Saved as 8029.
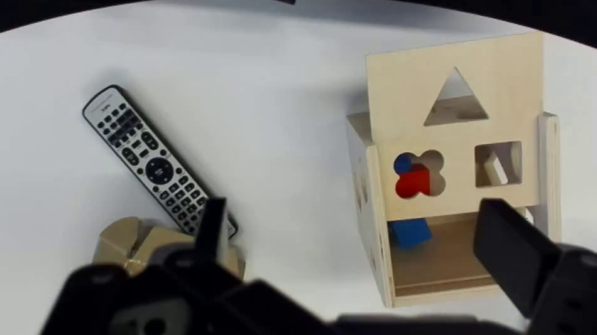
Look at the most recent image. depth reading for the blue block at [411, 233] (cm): 44.0
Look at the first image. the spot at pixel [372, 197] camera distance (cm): 35.9
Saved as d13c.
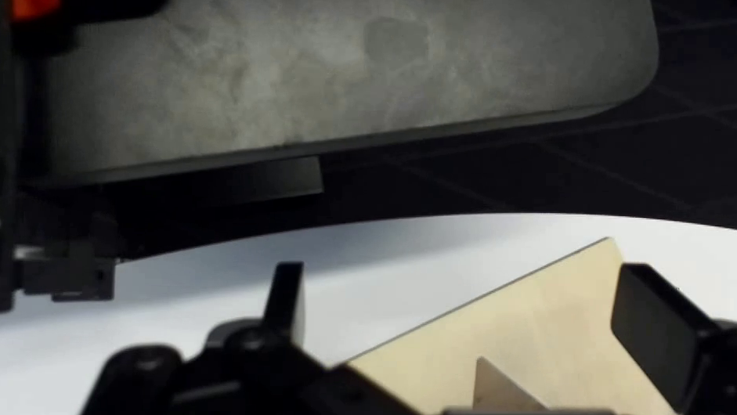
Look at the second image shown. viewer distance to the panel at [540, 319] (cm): 21.1
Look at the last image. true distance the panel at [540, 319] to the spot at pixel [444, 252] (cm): 11.8
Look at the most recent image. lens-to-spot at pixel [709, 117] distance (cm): 119.6
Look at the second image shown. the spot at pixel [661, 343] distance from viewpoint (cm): 13.6
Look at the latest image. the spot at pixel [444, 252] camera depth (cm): 32.6
